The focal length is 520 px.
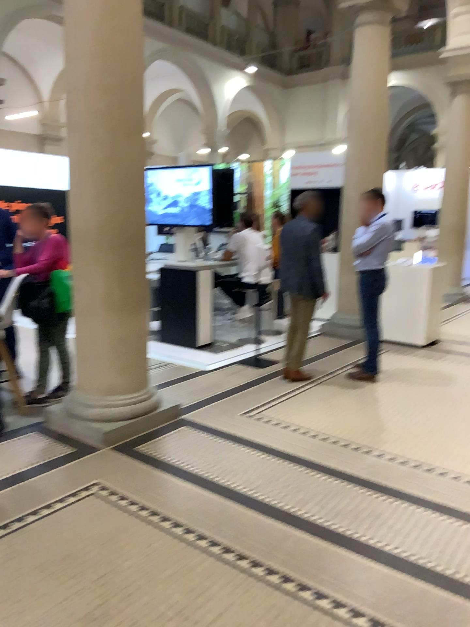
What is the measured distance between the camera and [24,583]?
2.18m

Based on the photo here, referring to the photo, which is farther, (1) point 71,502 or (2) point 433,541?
(1) point 71,502

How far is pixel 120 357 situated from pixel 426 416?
7.95 ft

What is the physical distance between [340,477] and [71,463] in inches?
65.2

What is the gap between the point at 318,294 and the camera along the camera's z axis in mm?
4793

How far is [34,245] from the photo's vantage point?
13.4 ft

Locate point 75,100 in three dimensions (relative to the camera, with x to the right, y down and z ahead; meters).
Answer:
(-1.02, -1.35, 3.33)

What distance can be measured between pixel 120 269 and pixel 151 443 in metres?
1.21

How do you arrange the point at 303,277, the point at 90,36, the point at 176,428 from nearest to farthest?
the point at 90,36 < the point at 176,428 < the point at 303,277

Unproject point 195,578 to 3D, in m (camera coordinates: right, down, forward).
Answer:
(-0.17, 1.14, 2.24)

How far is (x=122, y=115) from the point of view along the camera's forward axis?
11.2 ft

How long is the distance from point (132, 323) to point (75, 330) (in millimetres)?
406

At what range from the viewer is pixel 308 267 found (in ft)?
15.5

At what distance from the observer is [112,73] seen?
3348 millimetres

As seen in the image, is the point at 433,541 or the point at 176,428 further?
the point at 176,428

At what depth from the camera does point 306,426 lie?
3.92 meters

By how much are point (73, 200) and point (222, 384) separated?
7.14 ft

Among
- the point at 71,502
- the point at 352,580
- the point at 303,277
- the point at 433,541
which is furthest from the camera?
the point at 303,277

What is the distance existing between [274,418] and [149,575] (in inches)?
77.0

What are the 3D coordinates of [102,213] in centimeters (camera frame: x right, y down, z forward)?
(-88, -65, 345)

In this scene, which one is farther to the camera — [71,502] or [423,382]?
[423,382]

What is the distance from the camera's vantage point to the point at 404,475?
318 cm

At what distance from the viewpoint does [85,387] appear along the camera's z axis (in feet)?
12.0
